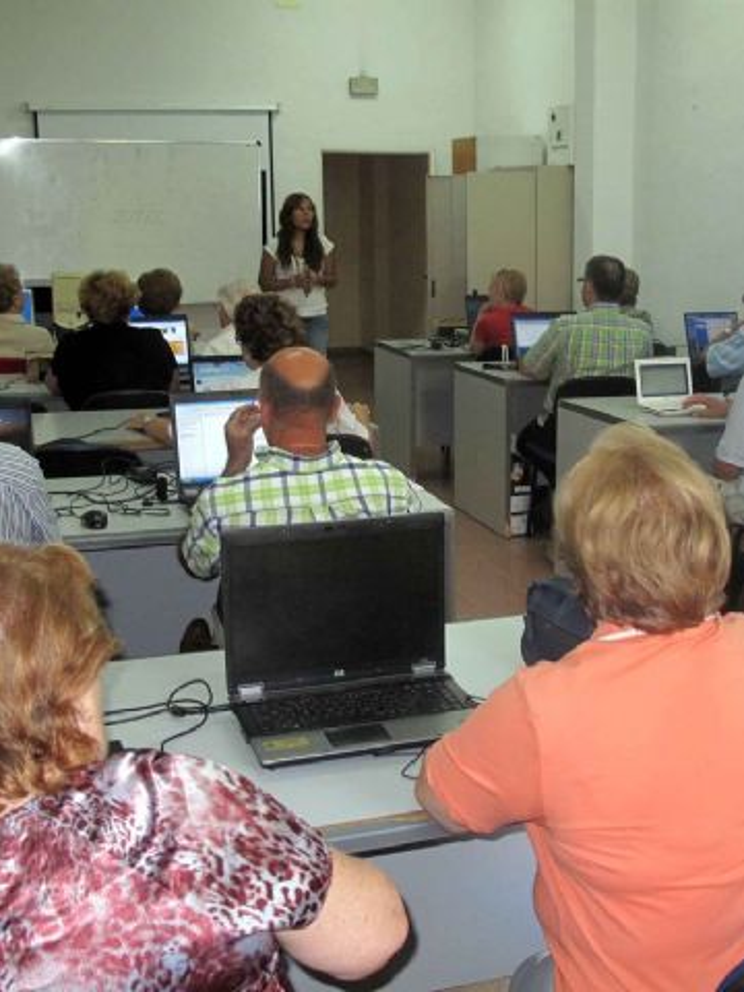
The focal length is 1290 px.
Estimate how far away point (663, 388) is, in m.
5.500
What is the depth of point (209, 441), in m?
3.794
